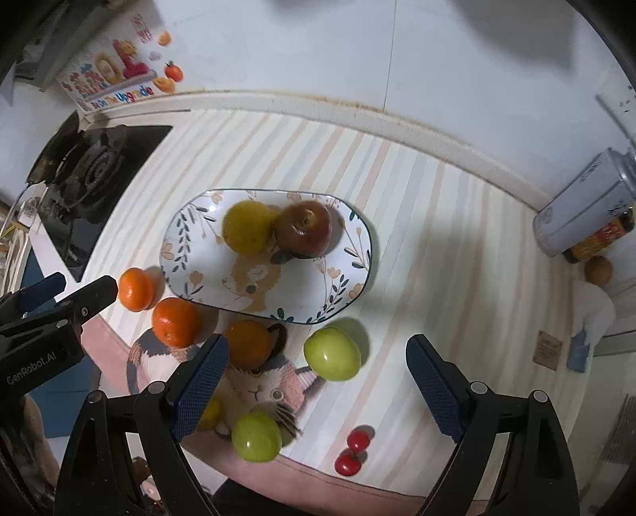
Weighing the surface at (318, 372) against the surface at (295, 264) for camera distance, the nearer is the surface at (318, 372).
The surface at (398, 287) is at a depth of 285 mm.
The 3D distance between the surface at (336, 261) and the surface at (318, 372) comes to 129 mm.
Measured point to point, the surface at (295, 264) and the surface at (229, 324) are 110 mm apart.
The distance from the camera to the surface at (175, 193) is 358 mm.
